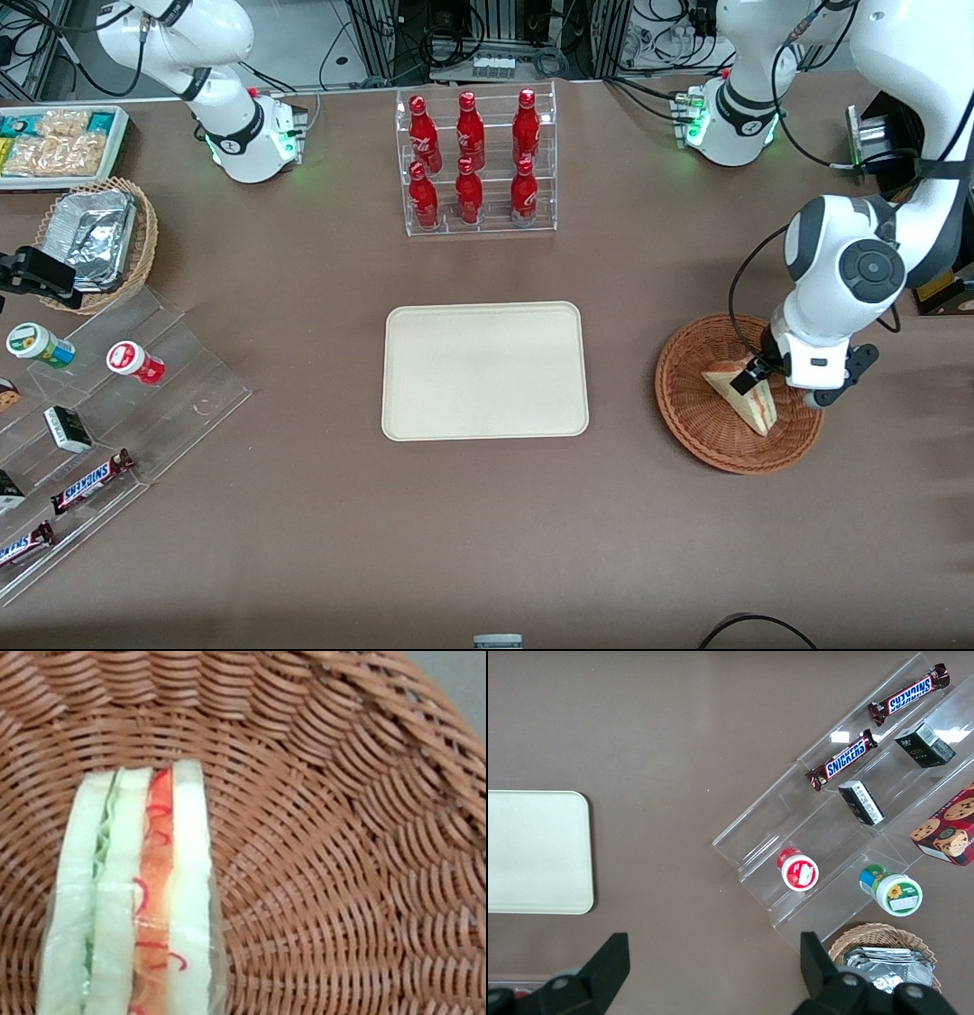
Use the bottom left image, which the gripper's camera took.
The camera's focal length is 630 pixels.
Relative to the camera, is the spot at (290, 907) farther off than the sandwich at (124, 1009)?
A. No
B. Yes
B.
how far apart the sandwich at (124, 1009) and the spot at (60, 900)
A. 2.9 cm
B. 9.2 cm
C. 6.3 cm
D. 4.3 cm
D.
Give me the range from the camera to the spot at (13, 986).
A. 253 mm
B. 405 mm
A.
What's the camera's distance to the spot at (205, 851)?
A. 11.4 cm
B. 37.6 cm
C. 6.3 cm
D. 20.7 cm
D.
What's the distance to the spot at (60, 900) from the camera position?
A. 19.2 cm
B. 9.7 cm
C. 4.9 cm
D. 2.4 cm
A.
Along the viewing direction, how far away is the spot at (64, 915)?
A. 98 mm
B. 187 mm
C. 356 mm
B.
